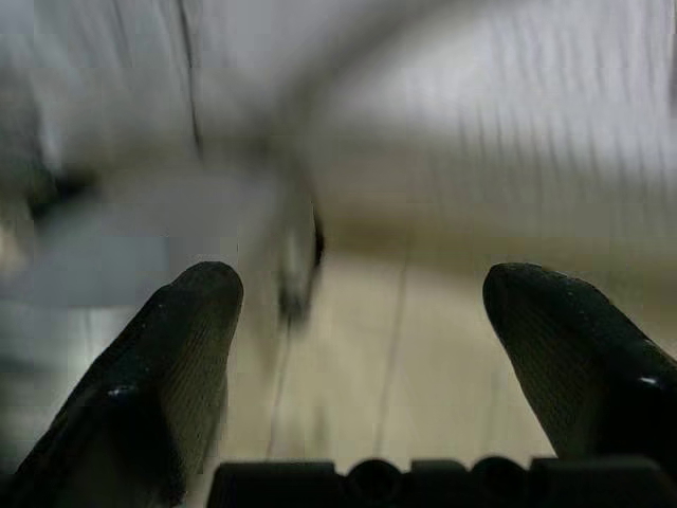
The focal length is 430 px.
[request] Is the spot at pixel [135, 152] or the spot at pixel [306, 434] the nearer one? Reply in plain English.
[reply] Between the spot at pixel [135, 152] and the spot at pixel [306, 434], the lens is nearest to the spot at pixel [135, 152].
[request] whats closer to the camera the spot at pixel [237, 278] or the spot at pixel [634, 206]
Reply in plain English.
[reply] Comparing how far the spot at pixel [237, 278] and the spot at pixel [634, 206] are from the camera, the nearer is the spot at pixel [237, 278].
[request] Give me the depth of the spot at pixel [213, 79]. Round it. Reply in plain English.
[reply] In camera coordinates, the spot at pixel [213, 79] has a depth of 31 cm.
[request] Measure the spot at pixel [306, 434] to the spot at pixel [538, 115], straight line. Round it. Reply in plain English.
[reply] In the real scene, the spot at pixel [306, 434] and the spot at pixel [538, 115] are separated by 64 cm, point to point.
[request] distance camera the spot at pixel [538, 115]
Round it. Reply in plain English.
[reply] The z-distance from the camera to the spot at pixel [538, 115] is 35 cm.
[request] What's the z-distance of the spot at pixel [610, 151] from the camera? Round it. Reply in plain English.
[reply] From where the picture was taken, the spot at pixel [610, 151] is about 35 cm away.
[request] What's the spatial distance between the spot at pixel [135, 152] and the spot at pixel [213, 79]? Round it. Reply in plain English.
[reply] distance from the spot at pixel [135, 152] to the spot at pixel [213, 79] is roughly 10 cm
